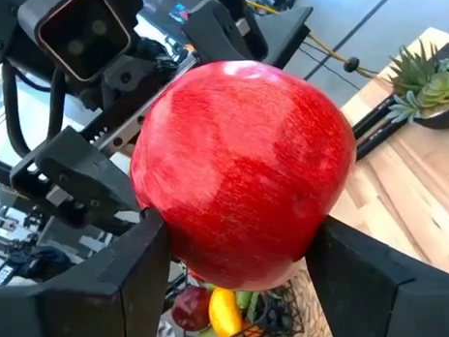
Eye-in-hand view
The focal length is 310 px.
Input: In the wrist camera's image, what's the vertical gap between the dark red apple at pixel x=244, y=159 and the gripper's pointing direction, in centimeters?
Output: 2.7cm up
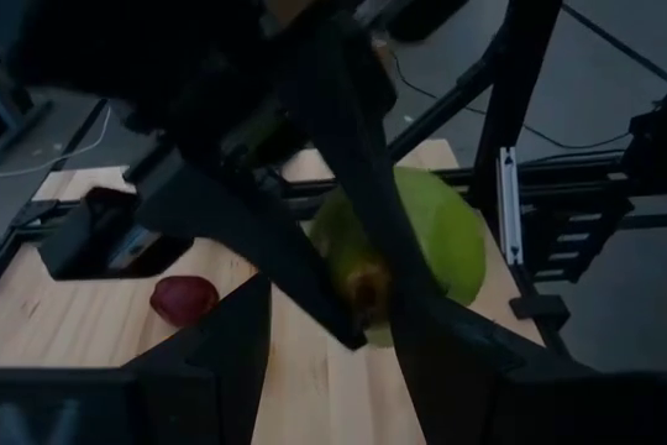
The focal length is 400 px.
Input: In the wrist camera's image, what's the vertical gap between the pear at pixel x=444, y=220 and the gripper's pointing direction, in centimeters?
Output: 1.2cm up
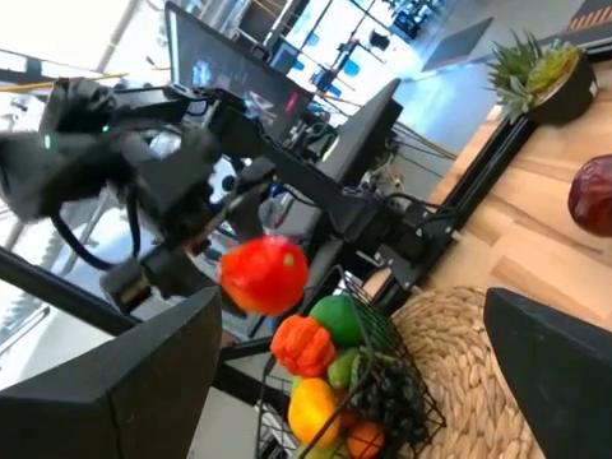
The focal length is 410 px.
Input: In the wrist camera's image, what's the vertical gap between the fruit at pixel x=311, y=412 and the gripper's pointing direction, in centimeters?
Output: 26.8cm down
